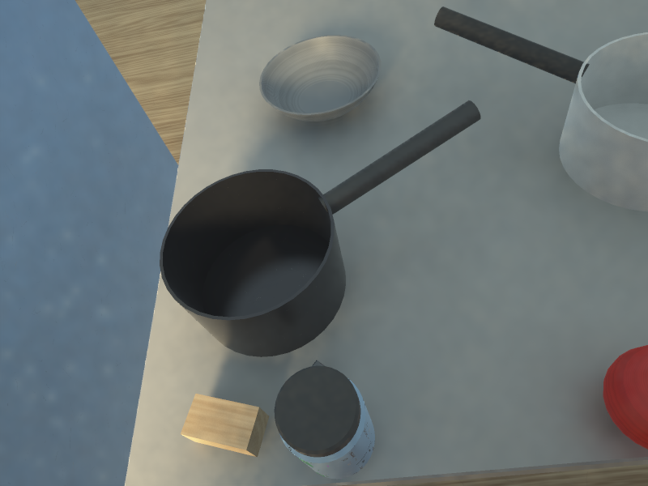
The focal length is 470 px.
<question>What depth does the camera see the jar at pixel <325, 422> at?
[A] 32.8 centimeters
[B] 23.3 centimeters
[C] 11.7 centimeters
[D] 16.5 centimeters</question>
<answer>[A]</answer>
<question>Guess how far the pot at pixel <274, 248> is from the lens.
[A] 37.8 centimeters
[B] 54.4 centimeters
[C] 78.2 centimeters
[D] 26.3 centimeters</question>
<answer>[B]</answer>
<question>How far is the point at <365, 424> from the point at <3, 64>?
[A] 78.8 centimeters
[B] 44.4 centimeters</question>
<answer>[A]</answer>
